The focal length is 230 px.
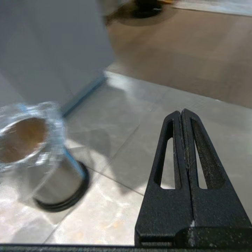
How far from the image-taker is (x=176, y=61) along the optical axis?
52.14 inches

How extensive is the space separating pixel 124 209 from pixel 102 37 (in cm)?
82.2

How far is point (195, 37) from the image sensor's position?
145.1 centimetres

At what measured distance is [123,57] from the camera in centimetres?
147.6

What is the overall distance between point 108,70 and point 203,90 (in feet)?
1.962

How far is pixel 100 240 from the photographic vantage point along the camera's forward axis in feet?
2.406

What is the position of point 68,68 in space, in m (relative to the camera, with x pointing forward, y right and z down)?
(1.076, -0.250, -0.262)

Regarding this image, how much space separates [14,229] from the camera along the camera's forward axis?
869mm

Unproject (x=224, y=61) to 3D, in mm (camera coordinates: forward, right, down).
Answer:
(1228, 564, -376)

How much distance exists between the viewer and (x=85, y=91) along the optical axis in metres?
1.240

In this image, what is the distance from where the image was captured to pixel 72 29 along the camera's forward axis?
1.022 meters

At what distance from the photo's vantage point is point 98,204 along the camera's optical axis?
0.845 metres

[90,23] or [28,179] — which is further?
[90,23]

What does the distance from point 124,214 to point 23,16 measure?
2.572ft

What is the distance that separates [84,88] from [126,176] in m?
0.521

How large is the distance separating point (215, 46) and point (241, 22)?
362mm

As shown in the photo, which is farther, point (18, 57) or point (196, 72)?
point (196, 72)

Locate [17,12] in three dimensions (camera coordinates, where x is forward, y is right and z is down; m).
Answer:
(0.847, -0.367, -0.393)

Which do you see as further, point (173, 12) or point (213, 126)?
point (173, 12)

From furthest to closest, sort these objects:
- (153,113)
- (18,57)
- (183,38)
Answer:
(183,38), (153,113), (18,57)

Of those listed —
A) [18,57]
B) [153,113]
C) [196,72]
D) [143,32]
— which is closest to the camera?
[18,57]

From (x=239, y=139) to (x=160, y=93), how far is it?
0.469m

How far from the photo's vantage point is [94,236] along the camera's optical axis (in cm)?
76.9
